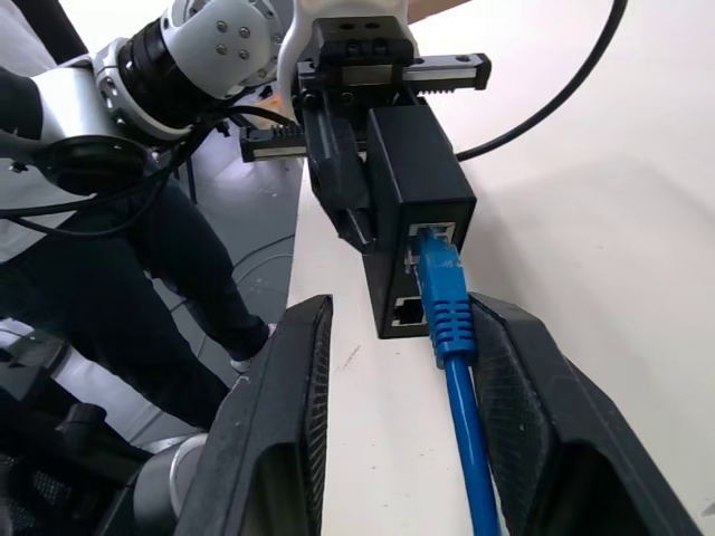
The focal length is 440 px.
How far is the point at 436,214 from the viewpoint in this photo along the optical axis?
0.114 m

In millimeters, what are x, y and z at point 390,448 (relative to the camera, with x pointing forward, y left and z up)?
(197, -17, -81)

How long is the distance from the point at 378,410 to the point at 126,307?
56.8 centimetres

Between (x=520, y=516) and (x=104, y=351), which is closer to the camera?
(x=520, y=516)

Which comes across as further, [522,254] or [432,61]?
[522,254]

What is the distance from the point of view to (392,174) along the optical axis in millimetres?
117

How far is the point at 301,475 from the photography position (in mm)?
60

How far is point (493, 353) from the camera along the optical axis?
78 mm

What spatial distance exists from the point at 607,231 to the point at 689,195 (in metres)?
0.049

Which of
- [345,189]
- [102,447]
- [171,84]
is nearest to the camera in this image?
[345,189]

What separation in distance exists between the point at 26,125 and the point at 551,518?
0.273m

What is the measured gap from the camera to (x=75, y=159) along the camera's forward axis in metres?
0.235

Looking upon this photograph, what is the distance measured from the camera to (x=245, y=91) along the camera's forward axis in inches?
9.33

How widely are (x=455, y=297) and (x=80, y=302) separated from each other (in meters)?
0.641

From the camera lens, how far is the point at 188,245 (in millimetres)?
811

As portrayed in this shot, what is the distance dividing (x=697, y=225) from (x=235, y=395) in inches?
9.99

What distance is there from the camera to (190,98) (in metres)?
0.238

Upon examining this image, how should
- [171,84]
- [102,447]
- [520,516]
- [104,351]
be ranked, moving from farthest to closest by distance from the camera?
[104,351] > [102,447] > [171,84] > [520,516]

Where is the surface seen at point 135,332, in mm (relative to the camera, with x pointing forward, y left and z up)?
(686, 338, -102)

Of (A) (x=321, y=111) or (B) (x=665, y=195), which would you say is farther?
(B) (x=665, y=195)

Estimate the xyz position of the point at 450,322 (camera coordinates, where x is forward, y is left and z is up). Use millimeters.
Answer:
(93, -21, -12)

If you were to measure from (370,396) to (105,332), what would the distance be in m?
0.571

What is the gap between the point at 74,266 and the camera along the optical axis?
0.574 metres
